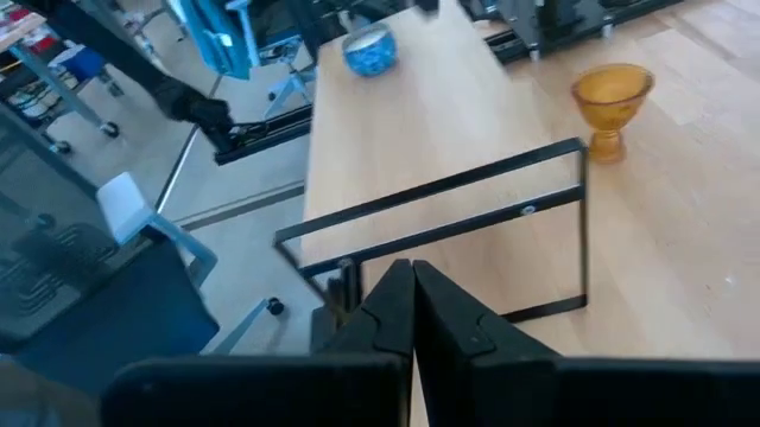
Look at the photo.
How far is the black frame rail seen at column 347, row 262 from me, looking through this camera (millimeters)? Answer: around 271 millimeters
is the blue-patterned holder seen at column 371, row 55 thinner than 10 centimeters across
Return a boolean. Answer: true
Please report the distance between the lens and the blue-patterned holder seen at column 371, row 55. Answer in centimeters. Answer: around 42.8 centimeters
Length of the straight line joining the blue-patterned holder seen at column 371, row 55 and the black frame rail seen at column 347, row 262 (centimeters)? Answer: around 26.2 centimeters
